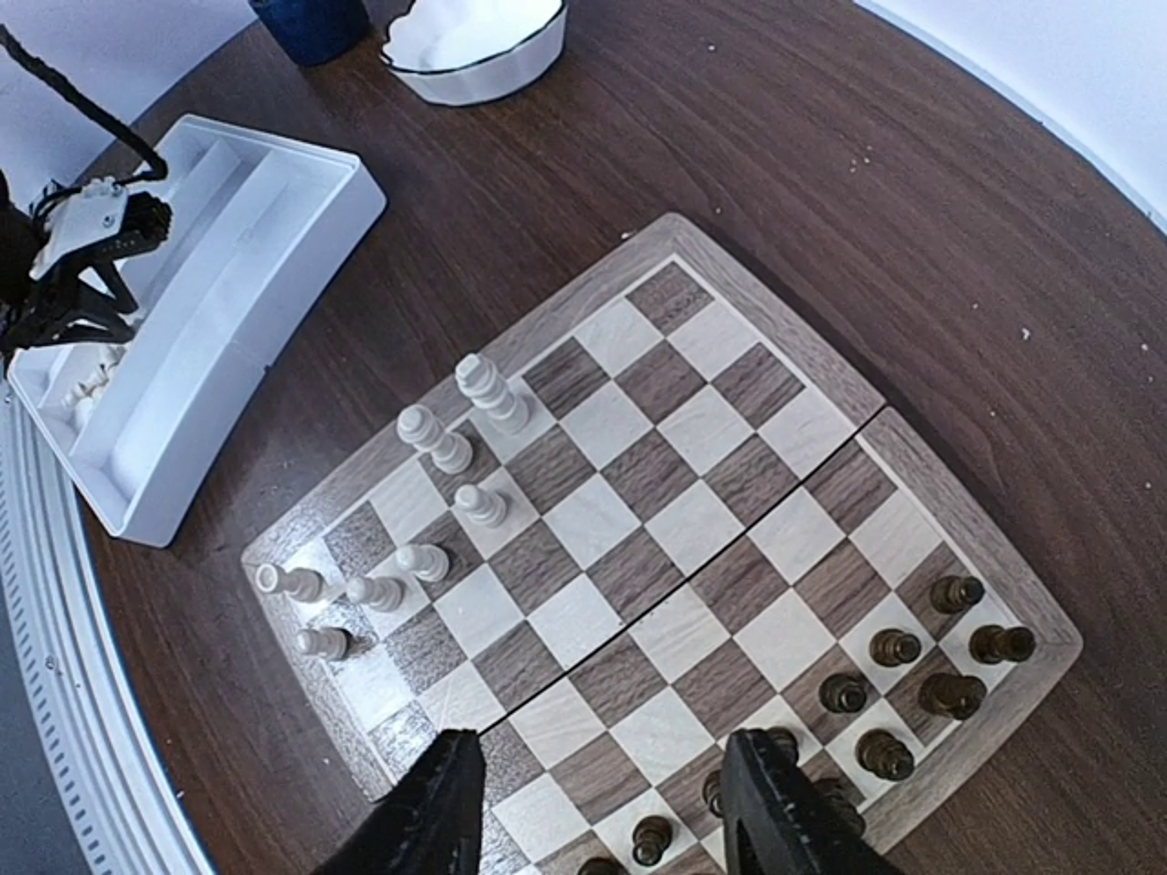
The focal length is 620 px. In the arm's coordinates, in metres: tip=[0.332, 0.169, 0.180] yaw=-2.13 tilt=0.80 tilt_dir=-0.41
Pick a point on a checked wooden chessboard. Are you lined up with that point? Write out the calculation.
Checked wooden chessboard: at (726, 514)
Spot straight below the gripper: (660, 705)
Gap right in the image ~ 0.030 m
Gap up in the image ~ 0.075 m
Image right, in the arm's axes = (cos(yaw), sin(yaw)) = (cos(-2.13), sin(-2.13)) = (-0.531, -0.848)
Image up, in the arm's axes = (-sin(yaw), cos(yaw)) = (0.848, -0.531)
Move = gap right * image right + gap up * image up = 0.030 * (-0.531, -0.848) + 0.075 * (0.848, -0.531) = (0.048, -0.065) m
New position = tip + move = (0.332, 0.169) + (0.048, -0.065) = (0.380, 0.104) m
Distance to move = sqrt(0.048**2 + (-0.065)**2) = 0.081 m
Lined up (within 0.02 m)? 0.081 >= 0.02, so no
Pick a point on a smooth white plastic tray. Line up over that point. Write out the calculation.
Smooth white plastic tray: at (274, 210)
Spot straight below the gripper: (660, 705)
Gap right in the image ~ -0.259 m
Gap up in the image ~ 0.313 m
Image right, in the arm's axes = (cos(yaw), sin(yaw)) = (cos(-2.13), sin(-2.13)) = (-0.531, -0.848)
Image up, in the arm's axes = (-sin(yaw), cos(yaw)) = (0.848, -0.531)
Move = gap right * image right + gap up * image up = -0.259 * (-0.531, -0.848) + 0.313 * (0.848, -0.531) = (0.403, 0.053) m
New position = tip + move = (0.332, 0.169) + (0.403, 0.053) = (0.735, 0.222) m
Distance to move = sqrt(0.403**2 + 0.053**2) = 0.406 m
Already lined up (within 0.02 m)? 0.406 >= 0.02, so no
